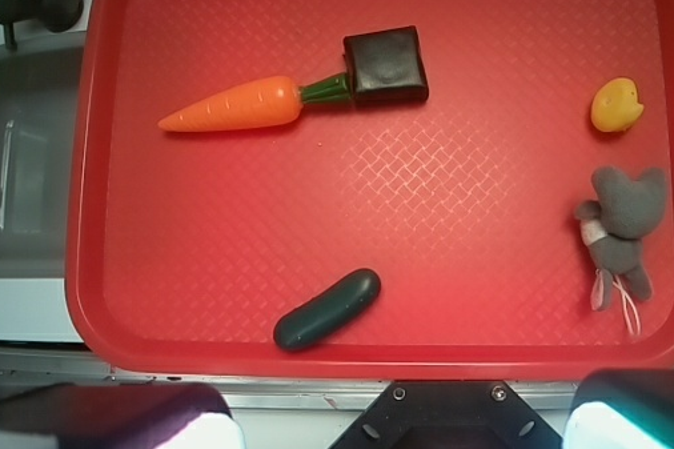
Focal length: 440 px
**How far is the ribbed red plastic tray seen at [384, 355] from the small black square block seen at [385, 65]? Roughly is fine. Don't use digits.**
One hundred eighty-nine millimetres

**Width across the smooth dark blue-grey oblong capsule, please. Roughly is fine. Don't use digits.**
Twenty-four millimetres

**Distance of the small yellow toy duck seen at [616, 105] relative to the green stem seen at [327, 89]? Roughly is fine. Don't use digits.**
One hundred eighty-nine millimetres

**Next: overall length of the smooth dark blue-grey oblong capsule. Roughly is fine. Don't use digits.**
Seventy-seven millimetres

